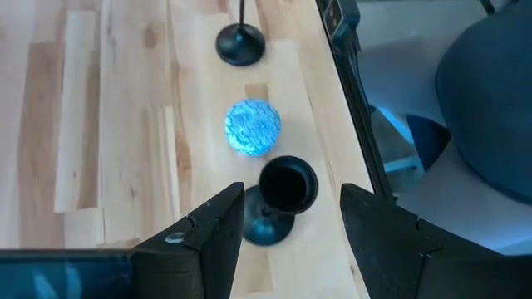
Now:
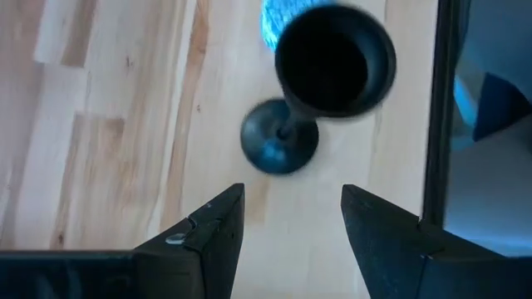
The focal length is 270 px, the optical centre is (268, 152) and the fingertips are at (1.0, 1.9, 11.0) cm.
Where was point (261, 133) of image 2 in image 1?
[251, 215]
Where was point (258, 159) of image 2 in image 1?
[253, 236]
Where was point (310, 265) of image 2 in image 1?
out of view
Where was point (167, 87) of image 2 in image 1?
[167, 203]
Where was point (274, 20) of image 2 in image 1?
[237, 135]
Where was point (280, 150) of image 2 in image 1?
[268, 225]
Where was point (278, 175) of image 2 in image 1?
[273, 244]
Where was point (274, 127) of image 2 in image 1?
[259, 208]
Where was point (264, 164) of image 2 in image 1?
[259, 238]
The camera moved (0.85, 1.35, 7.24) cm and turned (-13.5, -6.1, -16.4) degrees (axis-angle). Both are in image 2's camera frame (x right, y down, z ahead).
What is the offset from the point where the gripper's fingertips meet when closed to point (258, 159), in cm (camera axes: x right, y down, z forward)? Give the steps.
Same point in image 1: (253, 236)
Lens distortion: small
With the camera's turn undone = (253, 236) rotated by (13.5, 6.1, 16.4) degrees = (268, 167)
Disparity in x = 268 − 258 = 10 px
Pixels from centre = 268 − 268 = 0 px
Depth = (focal length × move right − pixels from centre × move ahead) / disparity = (270 × 0.85 − 0 × 7.24) / 10 = (229.5 − 0) / 10 = 229.5 / 10 = 22.9 cm
Right of the camera = (x − centre x) × depth / focal length = (258 − 268) × 22.9 / 270 = -0.8 cm
Down from the camera = (y − centre y) × depth / focal length = (159 − 152) × 22.9 / 270 = 0.6 cm
Offset = (right, down, depth) − fingertips = (-0.8, 0.6, 22.9) − (1.0, 1.9, 11.0) = (-1.8, -1.3, 11.9) cm
If I closed now, would that point be between the fingertips? no
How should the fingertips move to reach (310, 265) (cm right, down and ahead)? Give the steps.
Same point in image 1: out of view, so can't triangulate
Depth ≈ 23.7 cm
Right of the camera = (x − centre x) × depth / focal length = (310 − 268) × 23.7 / 270 = 3.7 cm
Down from the camera = (y − centre y) × depth / focal length = (265 − 152) × 23.7 / 270 = 9.9 cm
Offset = (right, down, depth) − fingertips = (3.7, 9.9, 23.7) − (1.0, 1.9, 11.0) = (2.7, 8.0, 12.7) cm
If I closed now, would that point be between the fingertips? no
